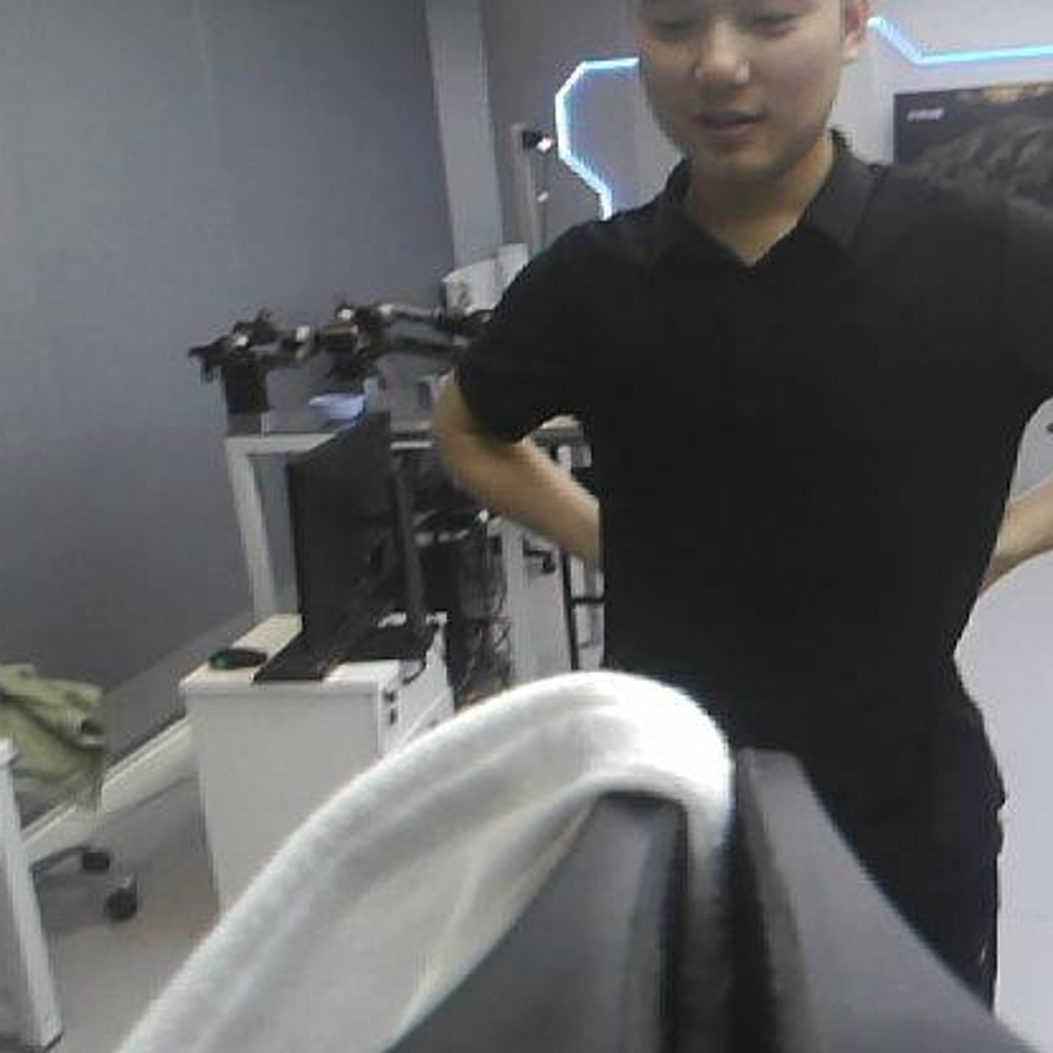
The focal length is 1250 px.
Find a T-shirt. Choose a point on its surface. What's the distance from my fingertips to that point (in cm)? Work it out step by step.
Where the fingertips would meet: at (706, 838), depth: about 12.2 cm
T-shirt: at (805, 417), depth: about 94.9 cm
Ahead = object depth - fingertip depth = 94.9 - 12.2 = 82.7 cm
Right of the fingertips: about 8.4 cm
Down from the fingertips: about -10.2 cm
Total distance = sqrt(ahead^2 + right^2 + down^2) = sqrt(82.7^2 + 8.4^2 + (-10.2)^2) = 83.7 cm
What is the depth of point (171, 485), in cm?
372.5
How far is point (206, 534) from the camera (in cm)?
390.1
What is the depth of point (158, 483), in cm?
367.2
